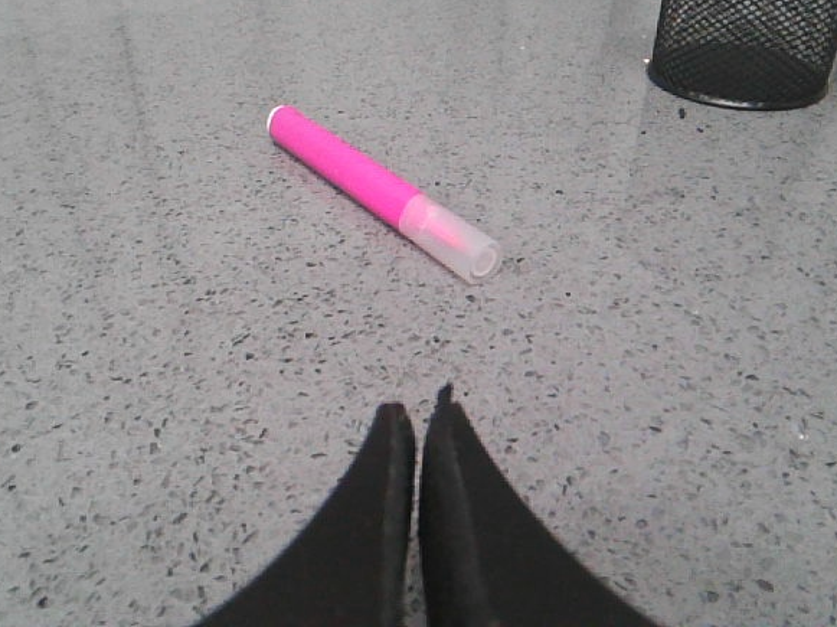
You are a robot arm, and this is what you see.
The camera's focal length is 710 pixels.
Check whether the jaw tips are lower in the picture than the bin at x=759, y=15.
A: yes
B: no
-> A: yes
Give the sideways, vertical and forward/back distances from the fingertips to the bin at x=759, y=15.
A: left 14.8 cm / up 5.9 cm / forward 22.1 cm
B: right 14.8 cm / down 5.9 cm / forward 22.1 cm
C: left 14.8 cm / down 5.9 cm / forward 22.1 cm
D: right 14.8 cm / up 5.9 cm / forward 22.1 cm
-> D: right 14.8 cm / up 5.9 cm / forward 22.1 cm
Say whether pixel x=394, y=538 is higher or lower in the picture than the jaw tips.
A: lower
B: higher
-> A: lower
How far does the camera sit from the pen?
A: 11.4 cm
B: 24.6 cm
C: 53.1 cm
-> B: 24.6 cm
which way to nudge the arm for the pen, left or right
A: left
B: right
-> A: left
